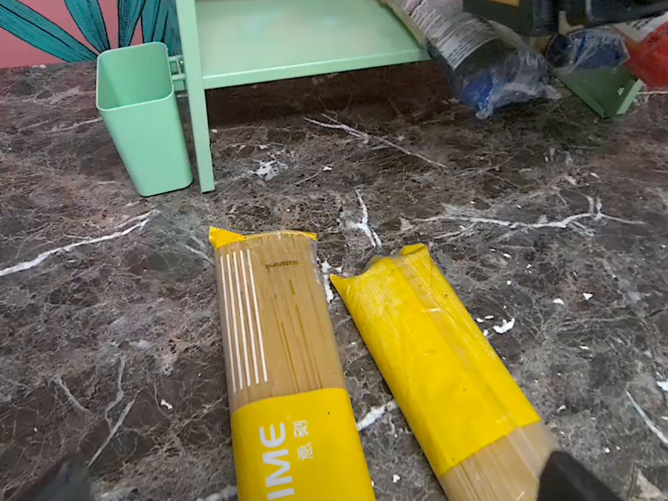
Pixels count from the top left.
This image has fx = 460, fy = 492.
- To push the small green cup at pixel <135, 89> away from the plain yellow-banded packet at pixel <477, 426>, should I put my hand on the left or right side of the small green cup at pixel <135, 89>, as seen from the camera?
- Right.
- Of the two ends of the x-interval covering the plain yellow-banded packet at pixel <477, 426> and the small green cup at pixel <135, 89>, which, right or left, is set by the plain yellow-banded packet at pixel <477, 426>?
- Right.
- In a NumPy image array indexed as img[row, col] with row 0 at the top, is the row index of the small green cup at pixel <135, 89> smaller than that of the plain yellow-banded packet at pixel <477, 426>?
- Yes.
- If the lens is focused on the plain yellow-banded packet at pixel <477, 426>, should I tell the photographer to turn the focus nearer or farther to sharpen the small green cup at pixel <135, 89>?
- Farther.
